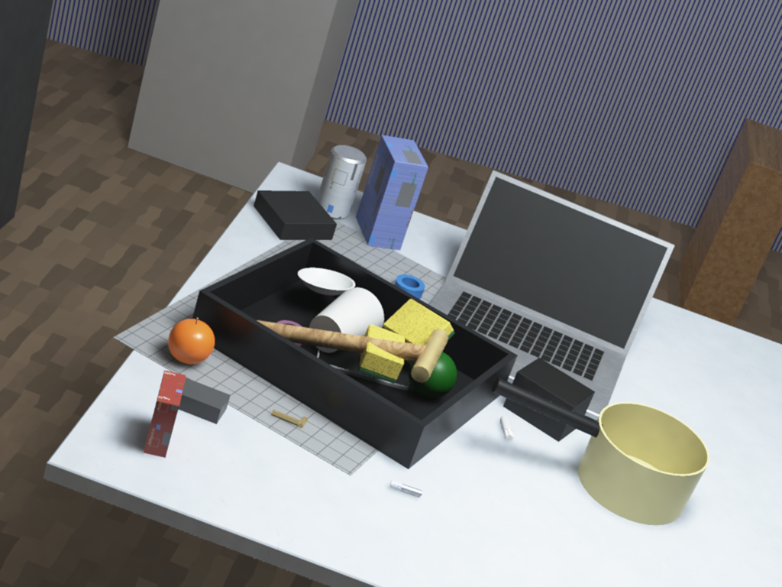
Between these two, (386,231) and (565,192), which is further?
(565,192)

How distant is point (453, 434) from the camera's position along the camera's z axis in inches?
80.79

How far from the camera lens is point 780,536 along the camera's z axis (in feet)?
6.801

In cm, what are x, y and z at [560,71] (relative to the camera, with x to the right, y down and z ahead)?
(62.9, -82.1, 514.7)

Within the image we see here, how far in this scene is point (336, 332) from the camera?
6.847 feet

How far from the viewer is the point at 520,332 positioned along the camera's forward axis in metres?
2.351

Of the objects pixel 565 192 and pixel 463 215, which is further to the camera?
pixel 565 192

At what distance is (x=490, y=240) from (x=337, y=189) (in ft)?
0.967

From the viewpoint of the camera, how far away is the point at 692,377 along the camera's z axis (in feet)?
7.939

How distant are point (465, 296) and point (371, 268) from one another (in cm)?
17.0

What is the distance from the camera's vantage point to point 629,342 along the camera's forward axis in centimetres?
238.8

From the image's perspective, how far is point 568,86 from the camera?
5174 millimetres

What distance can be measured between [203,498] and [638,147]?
12.451 feet

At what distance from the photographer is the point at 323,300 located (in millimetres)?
2268

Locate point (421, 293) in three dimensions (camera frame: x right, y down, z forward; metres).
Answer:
(0.051, 0.001, 2.366)

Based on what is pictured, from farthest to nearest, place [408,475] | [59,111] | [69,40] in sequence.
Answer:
[69,40] → [59,111] → [408,475]

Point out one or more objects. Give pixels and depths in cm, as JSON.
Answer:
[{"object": "battery", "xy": [405, 488], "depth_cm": 189.1}, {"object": "sponge", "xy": [416, 323], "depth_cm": 209.5}]

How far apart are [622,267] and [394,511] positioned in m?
0.749
